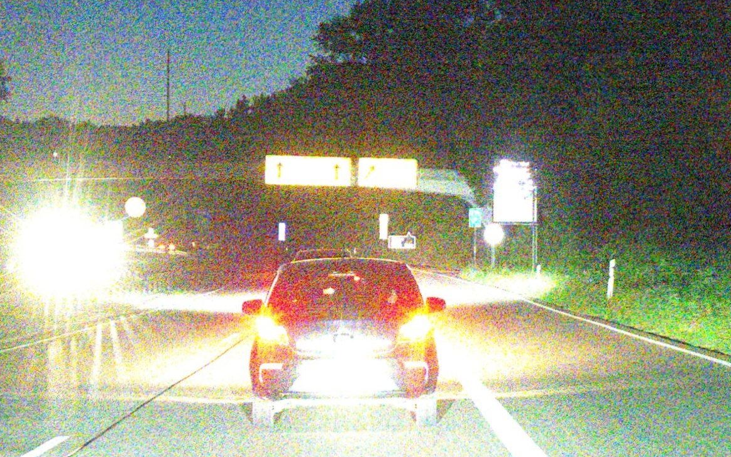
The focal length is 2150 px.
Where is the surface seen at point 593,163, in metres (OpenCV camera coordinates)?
(7.40, -2.10, 69.89)

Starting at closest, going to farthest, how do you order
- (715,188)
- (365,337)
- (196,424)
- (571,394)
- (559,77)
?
1. (365,337)
2. (196,424)
3. (571,394)
4. (715,188)
5. (559,77)

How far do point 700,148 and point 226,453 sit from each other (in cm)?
4405

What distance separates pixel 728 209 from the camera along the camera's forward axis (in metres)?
54.6

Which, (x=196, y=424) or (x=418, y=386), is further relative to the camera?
(x=196, y=424)

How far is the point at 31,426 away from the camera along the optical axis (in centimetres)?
1938

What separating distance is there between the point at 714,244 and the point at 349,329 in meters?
38.2

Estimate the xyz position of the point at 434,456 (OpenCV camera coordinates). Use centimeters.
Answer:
(52, 171, 1616)

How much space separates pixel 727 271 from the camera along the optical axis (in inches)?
1901

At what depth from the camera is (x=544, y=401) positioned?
21.6 meters

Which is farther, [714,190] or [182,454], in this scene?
[714,190]

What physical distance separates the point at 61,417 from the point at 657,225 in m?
45.7

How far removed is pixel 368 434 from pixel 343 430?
391mm

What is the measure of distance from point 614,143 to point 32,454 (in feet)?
178

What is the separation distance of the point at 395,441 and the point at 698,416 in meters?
3.66

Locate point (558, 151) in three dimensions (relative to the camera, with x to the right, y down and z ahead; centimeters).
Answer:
(713, -281, 7954)

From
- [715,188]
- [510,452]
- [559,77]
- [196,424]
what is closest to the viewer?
[510,452]

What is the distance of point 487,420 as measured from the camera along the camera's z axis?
19367 mm

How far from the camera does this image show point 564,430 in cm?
1819

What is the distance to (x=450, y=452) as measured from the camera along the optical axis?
645 inches

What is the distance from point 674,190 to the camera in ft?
209

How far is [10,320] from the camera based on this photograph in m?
40.4

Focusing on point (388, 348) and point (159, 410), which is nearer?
point (388, 348)
